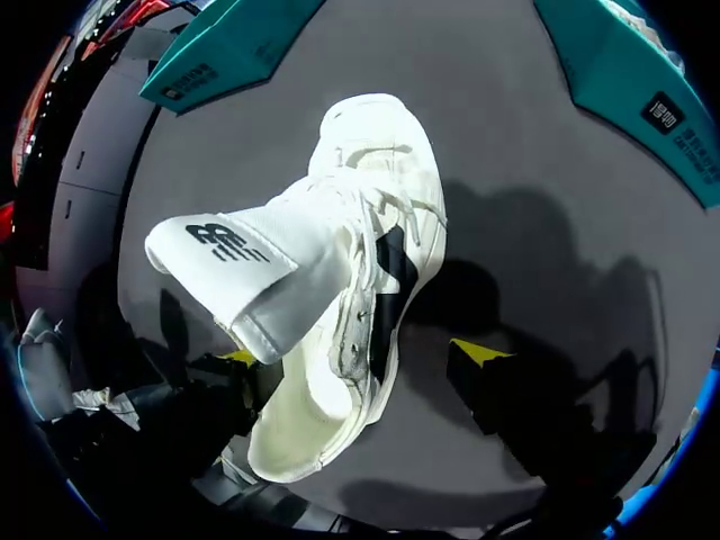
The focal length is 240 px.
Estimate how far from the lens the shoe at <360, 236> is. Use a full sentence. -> In camera coordinates, the shoe at <360, 236> has a depth of 10.3 cm.
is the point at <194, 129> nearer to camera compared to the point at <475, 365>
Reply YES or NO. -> NO.
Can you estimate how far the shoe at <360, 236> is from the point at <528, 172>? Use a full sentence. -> The distance from the point at <528, 172> to the shoe at <360, 236> is 16.9 cm.
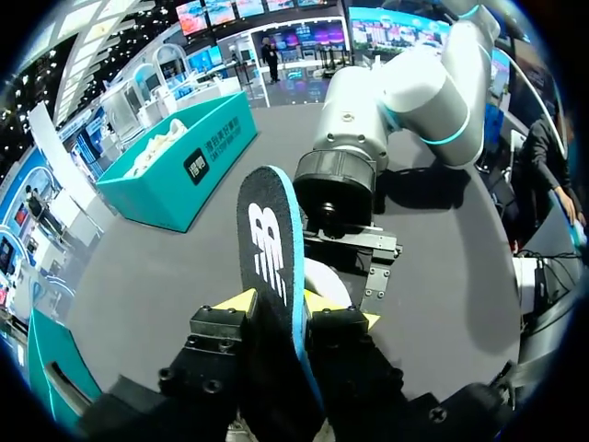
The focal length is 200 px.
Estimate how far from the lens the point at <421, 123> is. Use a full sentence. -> In camera coordinates, the point at <421, 123> has a depth of 16.7 cm.
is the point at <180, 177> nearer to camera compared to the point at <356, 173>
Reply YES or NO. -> NO.
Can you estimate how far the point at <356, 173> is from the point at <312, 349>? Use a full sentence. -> The distance from the point at <312, 349> to the point at <356, 173> is 11.2 cm.
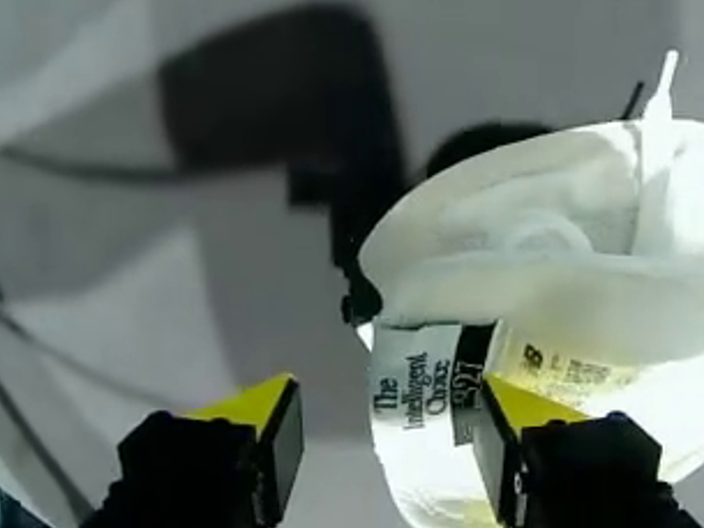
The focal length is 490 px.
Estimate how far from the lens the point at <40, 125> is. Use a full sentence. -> In camera coordinates, the point at <40, 125> has a depth of 24.6 cm.
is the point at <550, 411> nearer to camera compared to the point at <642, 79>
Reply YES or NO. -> YES.
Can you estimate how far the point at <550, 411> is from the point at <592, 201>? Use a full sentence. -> The distance from the point at <592, 201> to the point at <550, 411> is 7.5 cm.
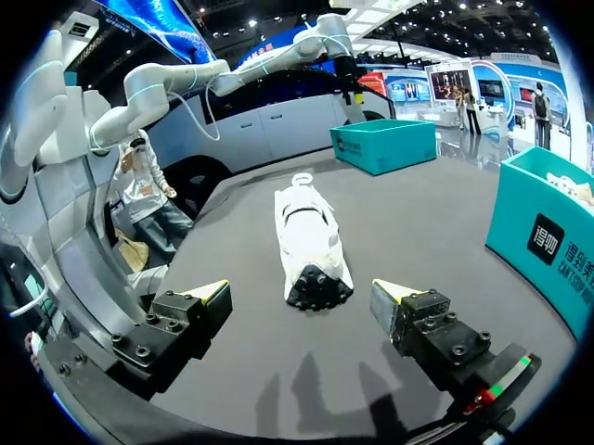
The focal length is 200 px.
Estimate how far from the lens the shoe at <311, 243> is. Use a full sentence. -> In camera coordinates, the shoe at <311, 243> has a depth of 20.2 cm.
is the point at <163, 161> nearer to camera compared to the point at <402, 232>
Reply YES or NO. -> NO.
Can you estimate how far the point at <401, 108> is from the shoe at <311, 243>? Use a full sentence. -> The distance from the shoe at <311, 243> to the point at <401, 108> is 688.2 cm.
